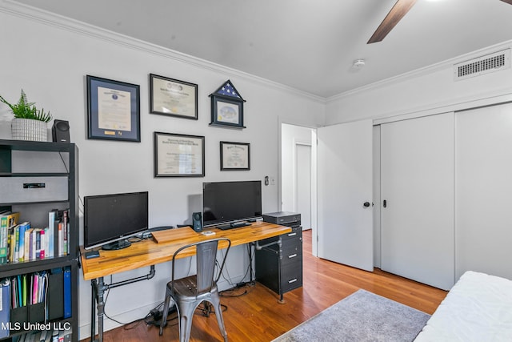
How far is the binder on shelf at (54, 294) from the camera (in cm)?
163.1
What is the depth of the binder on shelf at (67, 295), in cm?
166.2
